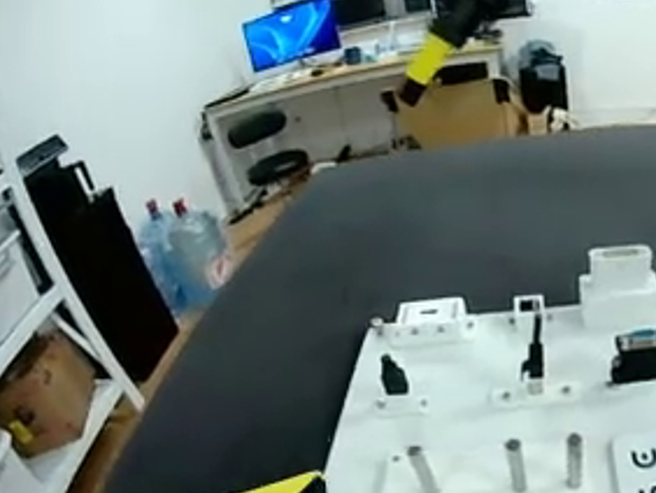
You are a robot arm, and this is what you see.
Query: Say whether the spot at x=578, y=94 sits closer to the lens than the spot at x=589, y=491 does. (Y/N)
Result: N.
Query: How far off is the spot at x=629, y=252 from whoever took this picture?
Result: The camera sees the spot at x=629, y=252 at a depth of 0.29 m.
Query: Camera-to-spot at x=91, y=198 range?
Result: The spot at x=91, y=198 sits 1.61 m from the camera.
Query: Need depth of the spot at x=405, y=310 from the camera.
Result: In this image, the depth of the spot at x=405, y=310 is roughly 0.38 m.
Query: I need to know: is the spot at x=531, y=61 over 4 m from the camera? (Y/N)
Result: N.
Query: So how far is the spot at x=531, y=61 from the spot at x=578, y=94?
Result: From the spot at x=531, y=61 to the spot at x=578, y=94 it is 0.49 m.
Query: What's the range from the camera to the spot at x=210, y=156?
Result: From the lens, the spot at x=210, y=156 is about 2.60 m away.
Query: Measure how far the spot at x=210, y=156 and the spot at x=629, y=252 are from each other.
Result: The distance separating the spot at x=210, y=156 and the spot at x=629, y=252 is roughly 2.51 m.
